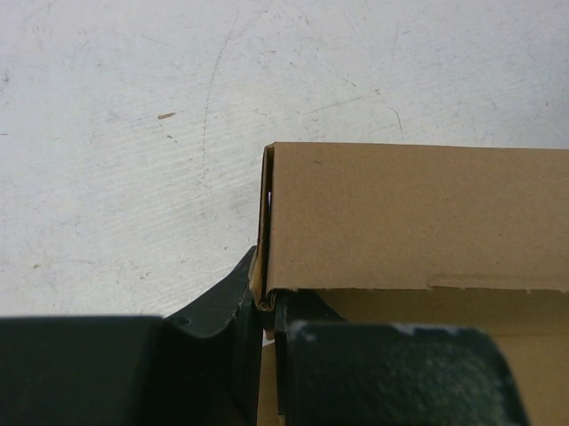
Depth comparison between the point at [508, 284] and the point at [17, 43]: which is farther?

point at [17, 43]

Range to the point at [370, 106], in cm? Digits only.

24

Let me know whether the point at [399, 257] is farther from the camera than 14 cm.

no

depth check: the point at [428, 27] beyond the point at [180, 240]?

yes

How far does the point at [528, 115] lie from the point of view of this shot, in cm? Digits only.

23

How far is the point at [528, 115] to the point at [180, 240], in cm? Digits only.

24

